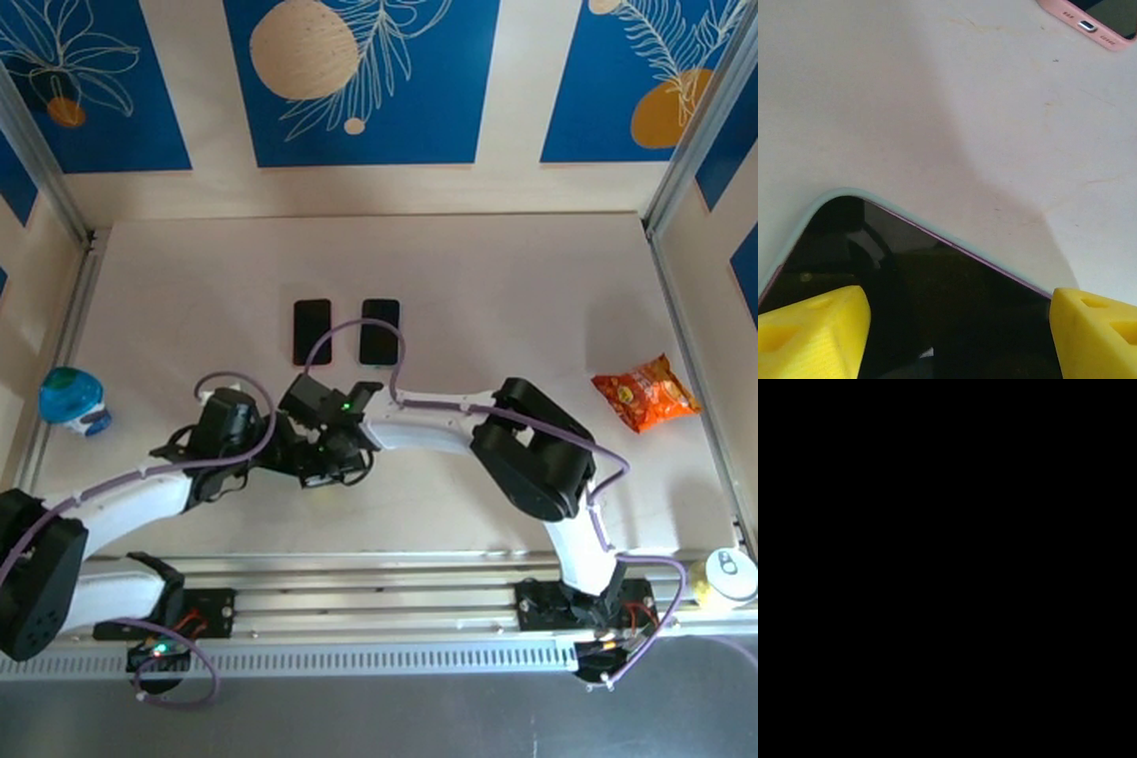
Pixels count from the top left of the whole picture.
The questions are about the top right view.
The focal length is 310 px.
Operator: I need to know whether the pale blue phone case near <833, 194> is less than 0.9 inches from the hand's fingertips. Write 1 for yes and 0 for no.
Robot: 0
